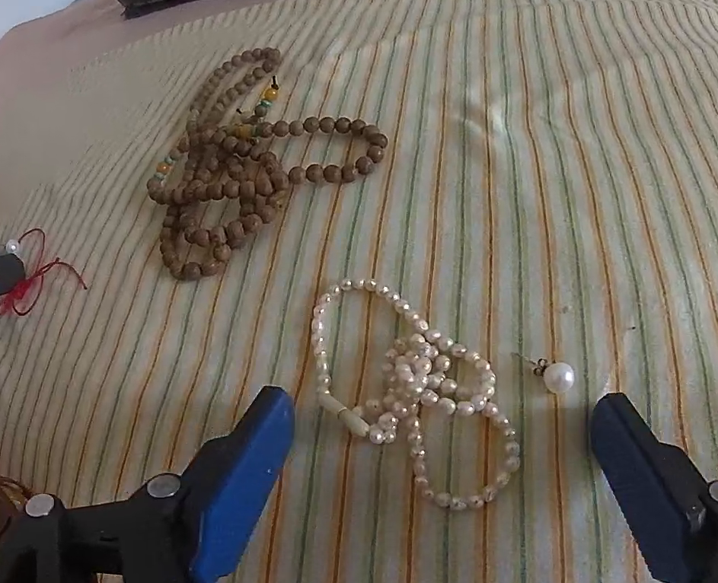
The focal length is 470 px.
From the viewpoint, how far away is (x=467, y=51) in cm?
20.6

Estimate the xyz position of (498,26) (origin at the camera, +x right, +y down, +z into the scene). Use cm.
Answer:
(7.1, -14.3, 21.5)

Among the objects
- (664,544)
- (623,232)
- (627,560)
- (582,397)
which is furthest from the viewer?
(623,232)

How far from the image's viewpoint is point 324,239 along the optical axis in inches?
6.30

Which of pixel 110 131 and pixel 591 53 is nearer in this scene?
pixel 591 53

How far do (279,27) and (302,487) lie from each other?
0.870 ft

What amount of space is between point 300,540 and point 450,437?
4.9 cm

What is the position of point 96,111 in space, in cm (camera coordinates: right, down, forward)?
(-18.3, -11.6, 26.4)

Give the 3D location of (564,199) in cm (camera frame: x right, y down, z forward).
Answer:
(7.0, -3.1, 14.7)

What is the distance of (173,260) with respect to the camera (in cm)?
16.5

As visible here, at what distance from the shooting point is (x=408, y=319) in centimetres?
13.7

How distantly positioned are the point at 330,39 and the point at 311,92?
0.05 meters

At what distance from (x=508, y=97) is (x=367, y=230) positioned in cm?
8.9

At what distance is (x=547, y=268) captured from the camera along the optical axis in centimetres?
13.5

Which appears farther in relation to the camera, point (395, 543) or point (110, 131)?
point (110, 131)

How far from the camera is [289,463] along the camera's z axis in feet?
0.40

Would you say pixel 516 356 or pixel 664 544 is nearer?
pixel 664 544

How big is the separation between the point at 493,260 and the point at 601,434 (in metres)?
0.07

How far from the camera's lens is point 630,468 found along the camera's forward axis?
7.9 centimetres

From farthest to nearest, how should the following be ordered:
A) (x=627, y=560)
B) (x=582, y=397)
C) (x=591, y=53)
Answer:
(x=591, y=53)
(x=582, y=397)
(x=627, y=560)

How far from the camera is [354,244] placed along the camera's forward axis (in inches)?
6.14

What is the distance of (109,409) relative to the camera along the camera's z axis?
0.467ft

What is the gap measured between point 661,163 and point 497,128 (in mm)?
67
